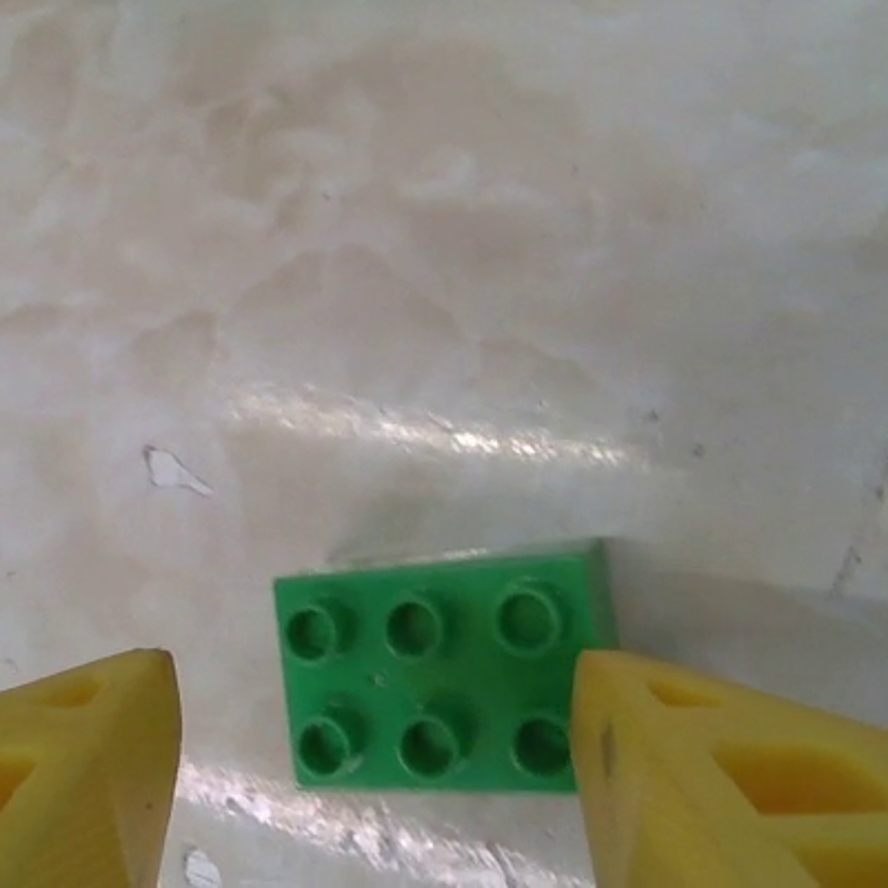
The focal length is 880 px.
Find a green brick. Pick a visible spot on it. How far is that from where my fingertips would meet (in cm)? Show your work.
Where the fingertips would meet: pixel (377, 694), depth ≈ 9.3 cm
Green brick: pixel (442, 684), depth ≈ 12.2 cm
Ahead = object depth - fingertip depth = 12.2 - 9.3 = 2.9 cm
Right of the fingertips ≈ 0.9 cm
Down from the fingertips ≈ 0.9 cm
Straight-line distance = √(ahead² + right² + down²) = √(2.9² + 0.9² + 0.9²) = 3.2 cm
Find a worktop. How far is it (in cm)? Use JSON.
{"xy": [329, 156], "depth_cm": 15.7}
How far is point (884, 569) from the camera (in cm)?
12.0
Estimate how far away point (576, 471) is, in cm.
13.7
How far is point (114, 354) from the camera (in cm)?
17.3
